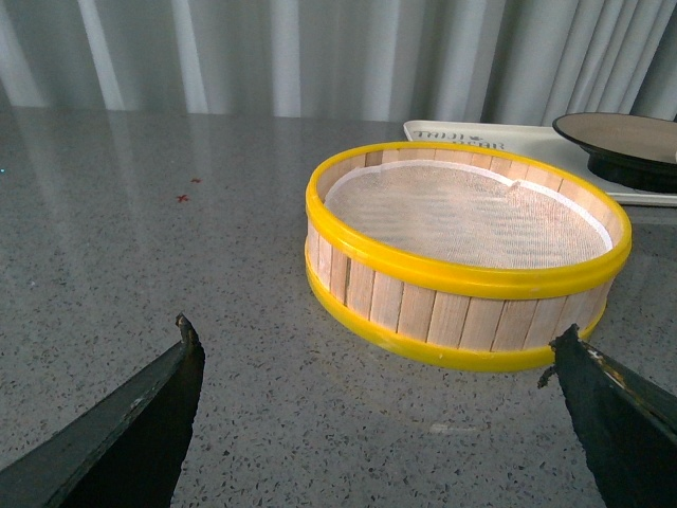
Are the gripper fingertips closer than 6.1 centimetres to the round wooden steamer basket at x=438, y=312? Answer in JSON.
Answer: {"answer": false}
